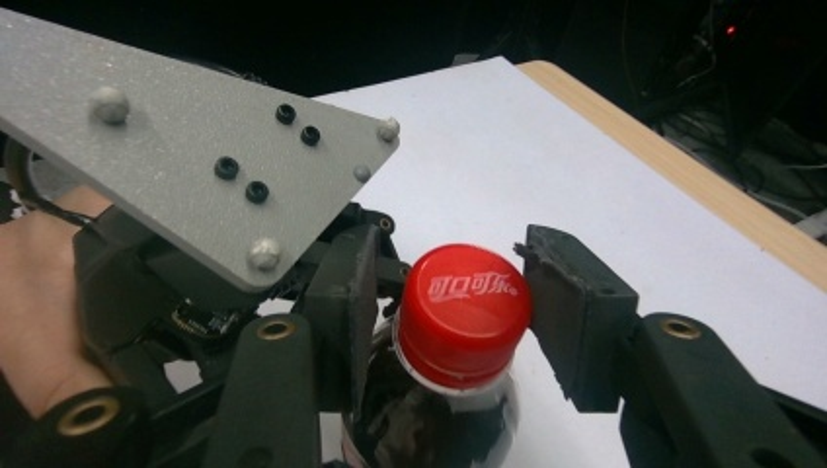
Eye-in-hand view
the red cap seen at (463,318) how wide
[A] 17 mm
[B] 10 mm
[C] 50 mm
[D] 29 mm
D
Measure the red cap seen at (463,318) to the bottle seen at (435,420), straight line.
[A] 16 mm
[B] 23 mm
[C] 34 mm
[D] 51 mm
C
